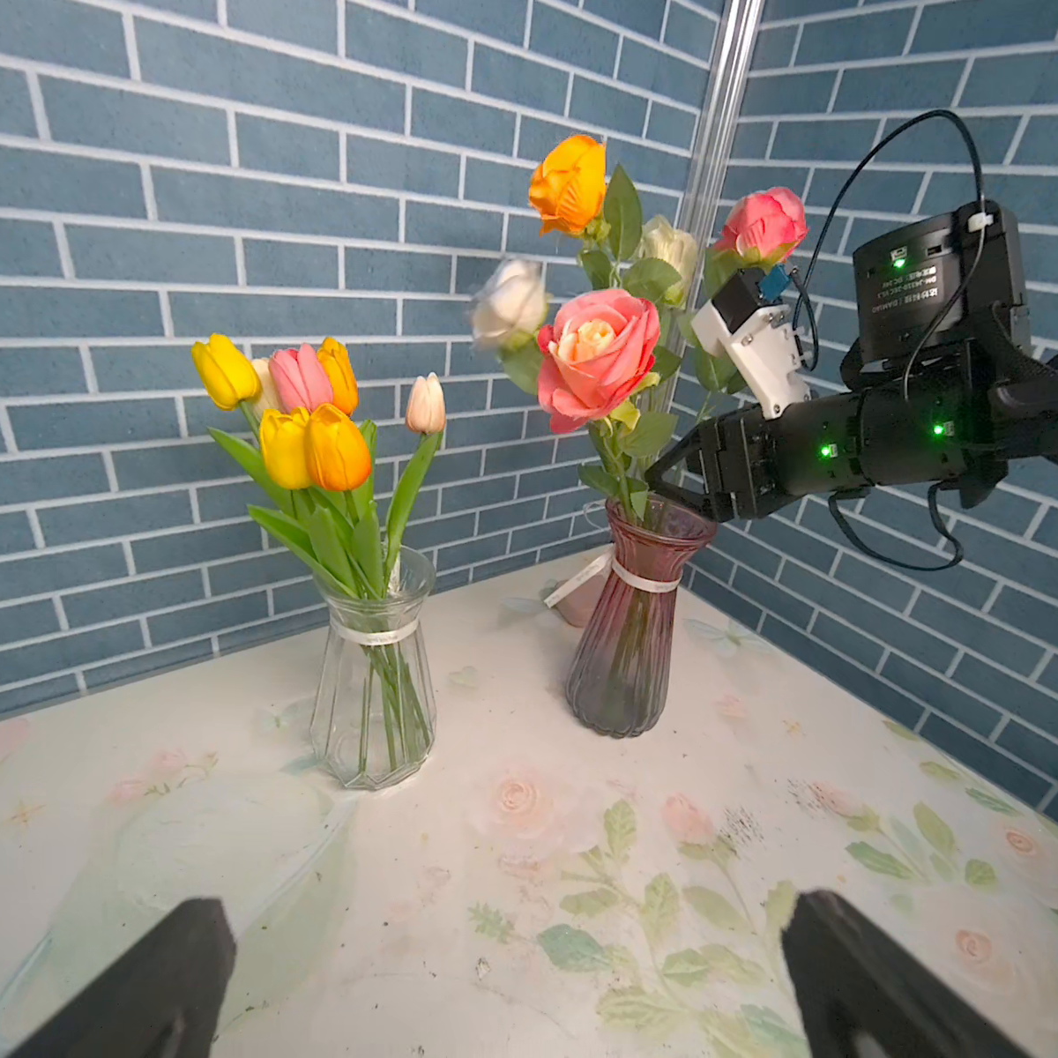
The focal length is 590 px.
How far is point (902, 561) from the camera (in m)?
0.678
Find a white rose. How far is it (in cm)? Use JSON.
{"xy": [510, 306], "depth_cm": 37.9}
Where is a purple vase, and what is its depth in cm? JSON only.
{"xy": [622, 663], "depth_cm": 56.4}
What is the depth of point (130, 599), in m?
0.570
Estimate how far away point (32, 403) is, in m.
0.460
